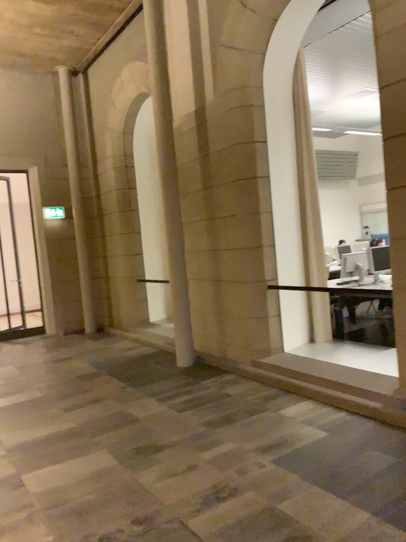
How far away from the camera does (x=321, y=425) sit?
134 inches

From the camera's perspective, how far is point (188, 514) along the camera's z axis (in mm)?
2432

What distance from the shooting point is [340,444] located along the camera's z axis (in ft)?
10.1

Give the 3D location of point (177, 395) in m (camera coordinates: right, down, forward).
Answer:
(-0.24, 1.26, 4.36)

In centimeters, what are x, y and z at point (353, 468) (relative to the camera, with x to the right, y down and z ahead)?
(93, 124, 276)

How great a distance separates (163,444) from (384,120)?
298 cm

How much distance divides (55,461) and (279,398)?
1981 millimetres

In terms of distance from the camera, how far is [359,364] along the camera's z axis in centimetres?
435

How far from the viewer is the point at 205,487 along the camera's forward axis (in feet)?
8.82

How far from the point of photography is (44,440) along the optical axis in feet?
11.7

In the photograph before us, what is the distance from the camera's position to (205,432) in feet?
11.4

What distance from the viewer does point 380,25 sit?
341cm

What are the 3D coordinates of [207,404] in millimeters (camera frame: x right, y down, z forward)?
(47, 1258, 4074)

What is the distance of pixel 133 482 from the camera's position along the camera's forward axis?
2.81 m

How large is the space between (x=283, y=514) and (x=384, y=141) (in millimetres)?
2730
